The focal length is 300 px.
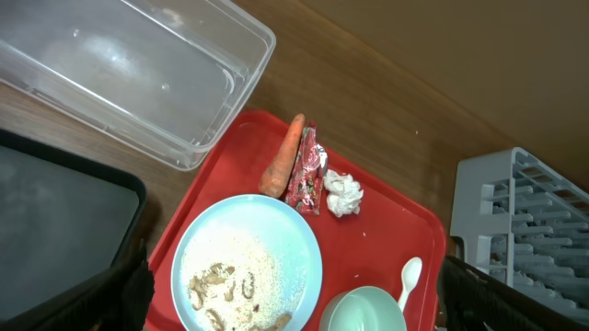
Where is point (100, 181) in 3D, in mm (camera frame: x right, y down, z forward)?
(-220, 17, 334)

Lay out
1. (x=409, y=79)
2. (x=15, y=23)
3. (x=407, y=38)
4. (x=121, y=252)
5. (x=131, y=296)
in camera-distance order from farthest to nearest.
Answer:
(x=409, y=79), (x=407, y=38), (x=15, y=23), (x=121, y=252), (x=131, y=296)

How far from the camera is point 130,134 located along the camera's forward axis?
34.9 cm

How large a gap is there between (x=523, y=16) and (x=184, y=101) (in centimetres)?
52.8

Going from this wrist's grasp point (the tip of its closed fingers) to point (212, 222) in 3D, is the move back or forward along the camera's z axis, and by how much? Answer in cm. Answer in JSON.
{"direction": "forward", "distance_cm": 27.1}

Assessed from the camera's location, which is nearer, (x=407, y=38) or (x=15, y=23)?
(x=15, y=23)

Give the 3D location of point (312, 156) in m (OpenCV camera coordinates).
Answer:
(0.025, -0.015, 0.436)

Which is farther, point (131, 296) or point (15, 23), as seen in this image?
point (15, 23)

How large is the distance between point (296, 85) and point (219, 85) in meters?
0.13

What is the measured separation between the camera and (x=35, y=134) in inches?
12.79

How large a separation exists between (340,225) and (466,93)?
417 millimetres

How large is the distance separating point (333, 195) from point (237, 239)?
0.482 feet

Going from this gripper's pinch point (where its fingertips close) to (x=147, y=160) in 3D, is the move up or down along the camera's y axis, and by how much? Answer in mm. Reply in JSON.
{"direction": "up", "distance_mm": 41}

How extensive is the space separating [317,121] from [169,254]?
28.9 cm

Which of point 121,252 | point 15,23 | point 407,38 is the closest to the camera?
point 121,252

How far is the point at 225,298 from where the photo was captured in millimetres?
347

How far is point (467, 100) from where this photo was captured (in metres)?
0.64

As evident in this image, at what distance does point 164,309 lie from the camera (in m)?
0.32

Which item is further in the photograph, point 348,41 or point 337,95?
point 348,41

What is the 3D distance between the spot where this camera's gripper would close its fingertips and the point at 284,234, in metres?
0.31

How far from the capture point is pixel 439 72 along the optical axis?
1.950ft

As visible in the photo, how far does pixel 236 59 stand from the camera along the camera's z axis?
0.43 metres

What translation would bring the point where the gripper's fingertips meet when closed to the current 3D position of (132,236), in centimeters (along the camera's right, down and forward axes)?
(-17.8, 4.3, 22.9)

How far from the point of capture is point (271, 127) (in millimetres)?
442

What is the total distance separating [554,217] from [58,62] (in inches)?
34.58

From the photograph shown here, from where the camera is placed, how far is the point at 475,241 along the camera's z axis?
0.49 m

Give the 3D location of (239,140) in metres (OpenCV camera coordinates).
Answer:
(-0.078, -0.037, 0.419)
